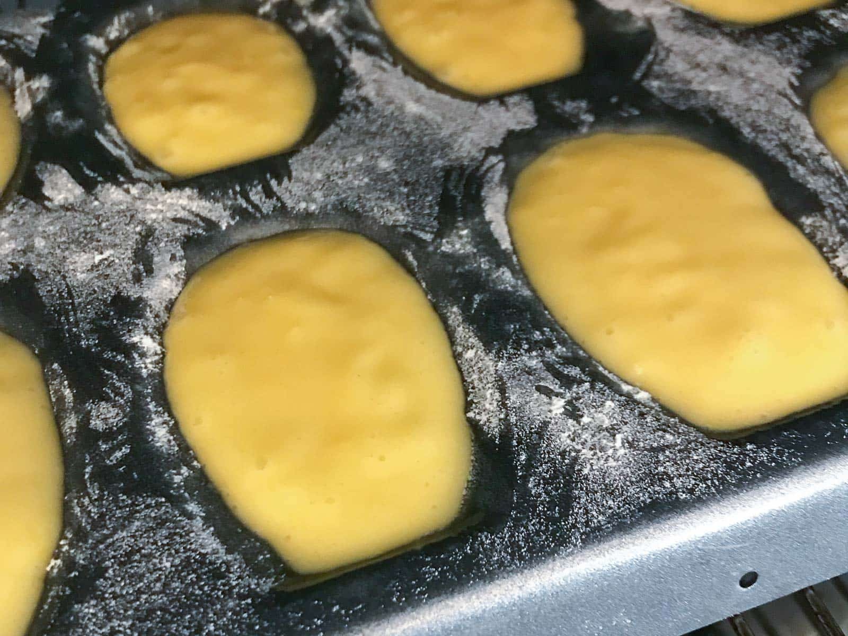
From where this photo was taken, how far away is the batter portion in mold at (x=320, y=398)?
(1) 15.0 centimeters
(2) 10.5 centimeters
(3) 7.4 centimeters
(4) 21.3 centimeters

4

Determine whether the batter portion in mold at (x=320, y=398) is wider than 3.4 centimeters.
(1) Yes
(2) No

1

